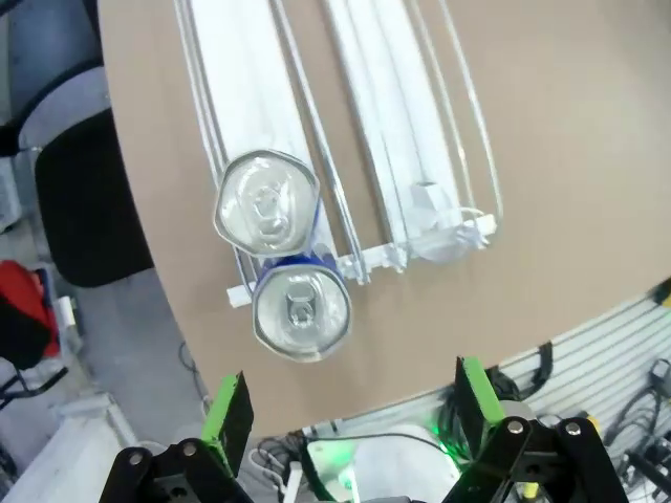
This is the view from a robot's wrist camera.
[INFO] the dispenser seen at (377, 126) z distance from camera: 30 centimeters
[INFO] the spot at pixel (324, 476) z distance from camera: 54 centimeters
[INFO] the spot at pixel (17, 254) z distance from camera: 109 centimeters
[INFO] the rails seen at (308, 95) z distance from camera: 29 centimeters
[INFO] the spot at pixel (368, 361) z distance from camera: 35 centimeters
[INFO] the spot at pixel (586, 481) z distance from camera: 7 centimeters
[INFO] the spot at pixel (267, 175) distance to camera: 17 centimeters
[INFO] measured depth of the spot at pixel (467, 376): 12 centimeters
